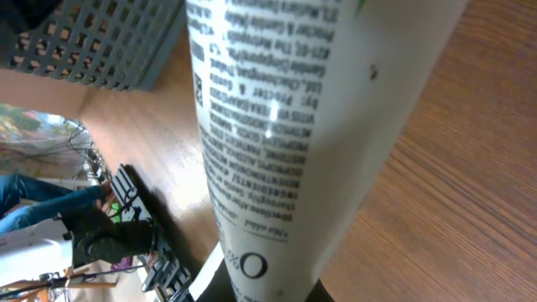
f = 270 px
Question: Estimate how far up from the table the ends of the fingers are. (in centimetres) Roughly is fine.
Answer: The tips are 26 cm up.

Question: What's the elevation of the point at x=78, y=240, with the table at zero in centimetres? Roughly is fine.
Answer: Its height is 16 cm.

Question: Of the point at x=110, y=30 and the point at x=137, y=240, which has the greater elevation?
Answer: It's the point at x=110, y=30.

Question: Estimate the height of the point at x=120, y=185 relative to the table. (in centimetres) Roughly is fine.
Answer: Its height is 2 cm.

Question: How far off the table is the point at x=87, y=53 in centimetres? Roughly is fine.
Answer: Its height is 15 cm.

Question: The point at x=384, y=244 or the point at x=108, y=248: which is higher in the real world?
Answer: It's the point at x=108, y=248.

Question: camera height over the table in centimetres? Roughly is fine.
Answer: The camera is at 35 cm.

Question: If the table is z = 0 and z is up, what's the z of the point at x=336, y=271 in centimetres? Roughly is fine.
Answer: Its height is 0 cm.

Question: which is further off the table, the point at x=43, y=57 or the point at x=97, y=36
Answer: The point at x=43, y=57 is higher.

